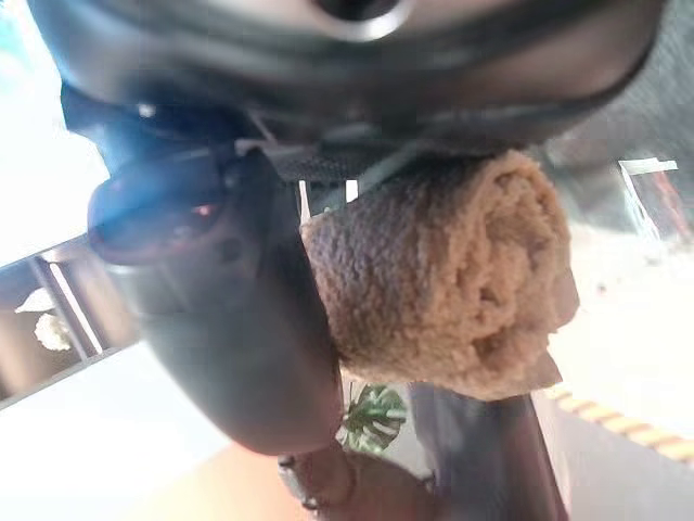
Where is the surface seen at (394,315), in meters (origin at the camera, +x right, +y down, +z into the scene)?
(0.011, 0.009, 0.071)

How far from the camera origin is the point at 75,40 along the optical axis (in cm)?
4.0

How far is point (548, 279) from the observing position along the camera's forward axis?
0.240ft

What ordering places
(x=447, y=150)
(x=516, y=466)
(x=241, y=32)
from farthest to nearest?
(x=516, y=466), (x=447, y=150), (x=241, y=32)

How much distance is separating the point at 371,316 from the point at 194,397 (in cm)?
4.0

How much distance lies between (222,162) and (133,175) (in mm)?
13

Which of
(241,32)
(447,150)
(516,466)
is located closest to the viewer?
(241,32)

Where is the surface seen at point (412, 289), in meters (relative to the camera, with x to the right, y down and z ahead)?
(0.014, 0.004, 0.067)

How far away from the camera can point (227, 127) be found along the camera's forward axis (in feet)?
0.175

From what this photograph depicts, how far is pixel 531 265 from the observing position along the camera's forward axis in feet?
0.237

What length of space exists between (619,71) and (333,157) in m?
0.046

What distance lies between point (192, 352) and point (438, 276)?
48 millimetres

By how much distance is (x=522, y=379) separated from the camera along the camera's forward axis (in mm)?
74

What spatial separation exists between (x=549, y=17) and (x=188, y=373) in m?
0.077

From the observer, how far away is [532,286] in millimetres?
73

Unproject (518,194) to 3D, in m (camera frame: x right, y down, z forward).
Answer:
(0.036, -0.016, 0.067)

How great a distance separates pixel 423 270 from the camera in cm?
6.6

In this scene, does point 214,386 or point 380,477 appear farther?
point 380,477

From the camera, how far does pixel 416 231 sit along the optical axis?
6.8 cm

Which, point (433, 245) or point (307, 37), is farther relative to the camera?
point (433, 245)

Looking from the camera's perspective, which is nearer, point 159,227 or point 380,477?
point 159,227

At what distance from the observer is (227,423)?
7.1cm

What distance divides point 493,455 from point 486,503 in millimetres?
25
